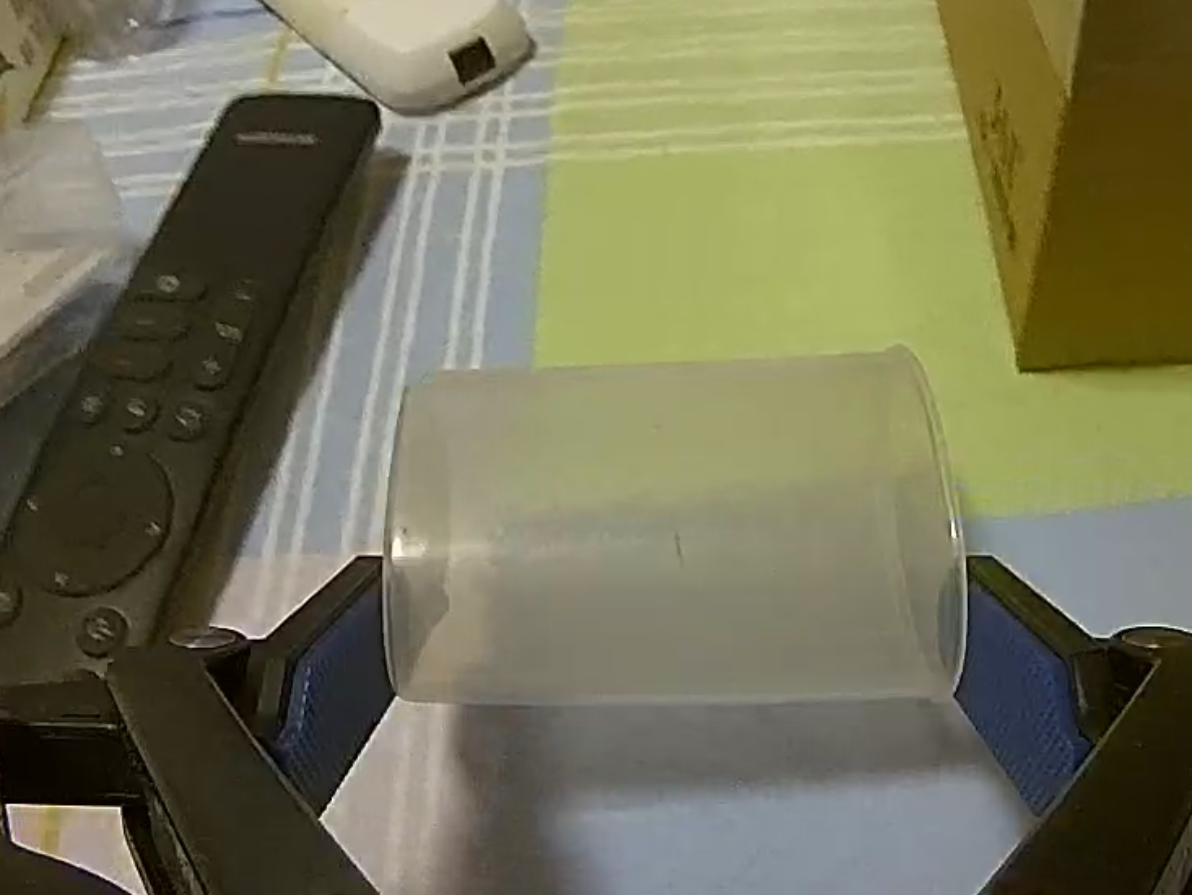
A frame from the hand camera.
To list the white remote at (395, 17) after the translucent plastic cup at (747, 531) when naming things across the image from one edge to the other, which edge, right or left, do you begin at?
=> Right.
If image x increased to the left instead, would the x of the white remote at (395, 17) minus the x of the translucent plastic cup at (747, 531) be negative or positive?
=> Positive.
In a camera coordinate system whose z axis points into the scene, would the translucent plastic cup at (747, 531) sit at a higher z than the white remote at (395, 17)?
=> No.
Suppose the translucent plastic cup at (747, 531) and the white remote at (395, 17) were aligned directly in front of the lens, one behind the other. Which would be hidden, the white remote at (395, 17) or the translucent plastic cup at (747, 531)?
=> The white remote.
